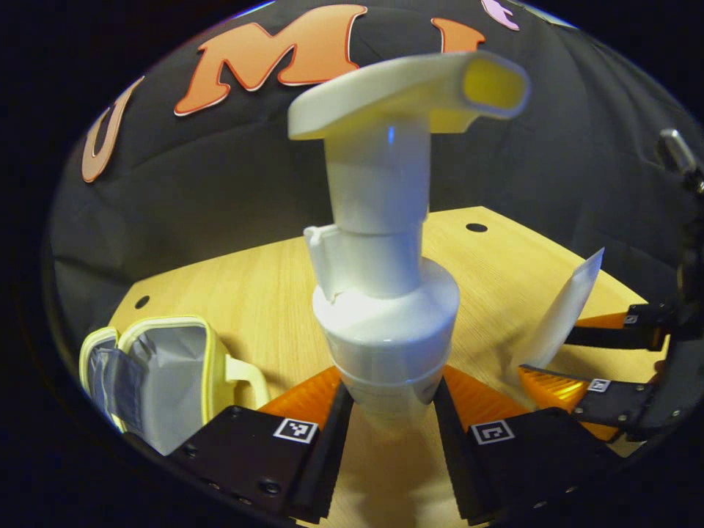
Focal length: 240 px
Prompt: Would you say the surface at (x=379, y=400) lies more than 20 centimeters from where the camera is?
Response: No

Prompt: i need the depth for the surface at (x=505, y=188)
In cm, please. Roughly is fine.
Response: Roughly 60 centimeters

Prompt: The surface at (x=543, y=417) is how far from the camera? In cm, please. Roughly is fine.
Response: Roughly 5 centimeters

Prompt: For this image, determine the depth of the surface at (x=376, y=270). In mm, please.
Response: Roughly 73 millimeters

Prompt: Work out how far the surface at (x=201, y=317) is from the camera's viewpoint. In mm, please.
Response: Roughly 241 millimeters

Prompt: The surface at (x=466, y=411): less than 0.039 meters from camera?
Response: No

